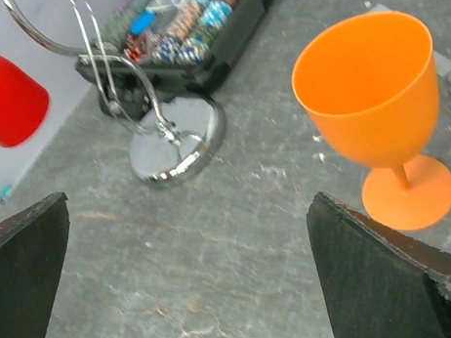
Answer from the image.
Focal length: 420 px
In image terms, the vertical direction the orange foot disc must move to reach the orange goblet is up.
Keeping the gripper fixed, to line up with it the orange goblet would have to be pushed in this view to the left.
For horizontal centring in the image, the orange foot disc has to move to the left.
